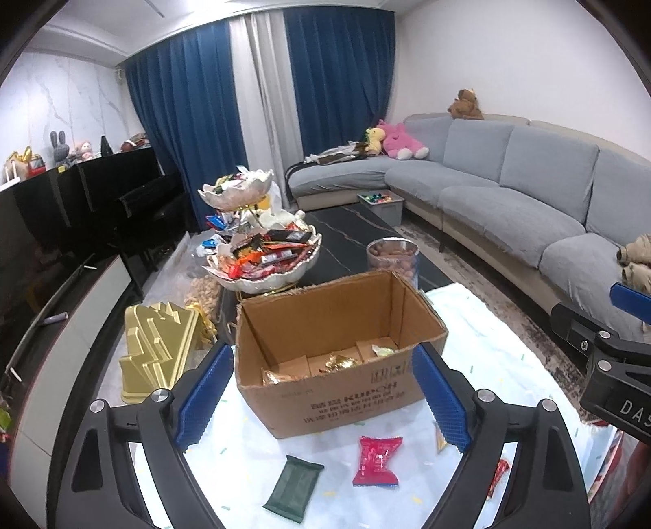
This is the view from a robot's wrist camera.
* **the spot at pixel (382, 361) z-depth (meters):** 0.234
* **the spot at pixel (339, 259) z-depth (meters):** 0.703
* **distance from camera to the spot at pixel (128, 366) (meters):** 0.250
